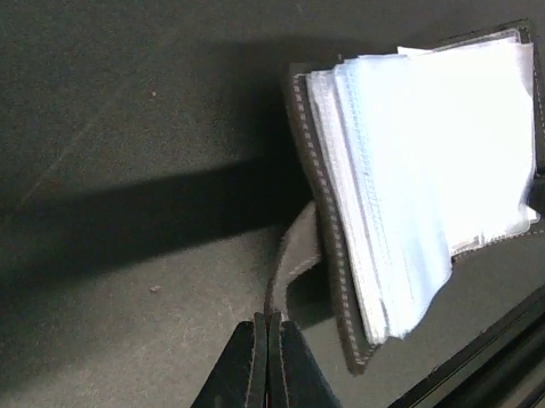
[request] Estimate the real-world distance between the black rail located at column 515, row 358 and the spot at column 257, row 232.
A) 12.0 cm B) 34.3 cm C) 20.3 cm
[reply] C
[request] Between the black rail located at column 515, row 358 and the spot at column 334, row 353, what's closest to the camera?
A) the spot at column 334, row 353 B) the black rail located at column 515, row 358
[reply] A
[request] Check: the spot at column 361, row 233 nearer than 8.3 cm to camera?
A) Yes B) No
[reply] B
[request] What is the distance between the spot at column 160, row 92 and the spot at column 542, row 268, measured point to point?
A) 44.4 cm B) 25.2 cm
[reply] B
